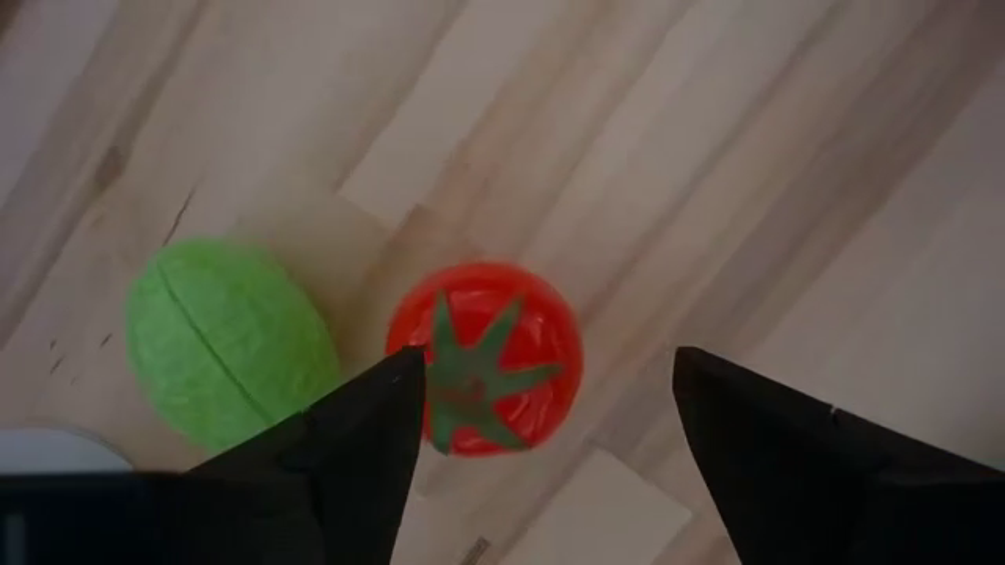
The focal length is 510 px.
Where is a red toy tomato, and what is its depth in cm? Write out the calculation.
Location: (490, 316)
Edges: (450, 268), (531, 445)
Size in pixels = √((531 − 450)² + (445 − 268)²) = 195 px
Physical size ≈ 5.0 cm
Depth = focal length × physical size / size in pixels = 510 × 5.0 / 195 = 13.1 cm
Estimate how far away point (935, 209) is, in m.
0.161
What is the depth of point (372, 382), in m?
0.086
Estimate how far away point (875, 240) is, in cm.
16.3
